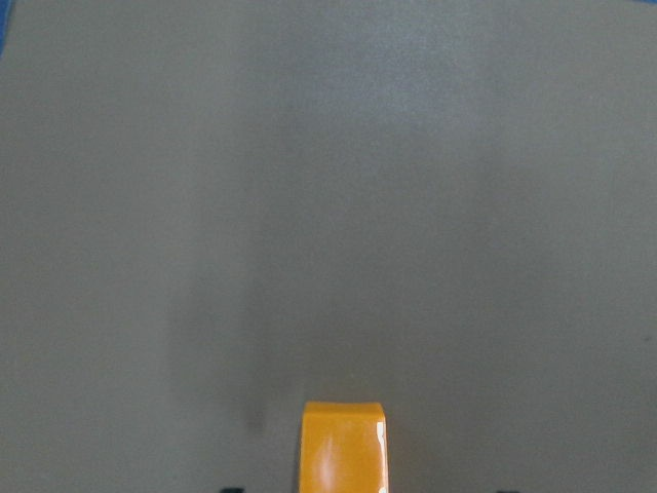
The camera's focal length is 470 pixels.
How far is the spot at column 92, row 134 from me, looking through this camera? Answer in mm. It's about 210 mm away.
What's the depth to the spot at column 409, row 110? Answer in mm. 209 mm, roughly.
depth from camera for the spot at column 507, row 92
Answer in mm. Somewhere near 209 mm.
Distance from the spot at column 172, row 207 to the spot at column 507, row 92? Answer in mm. Estimated: 155 mm.
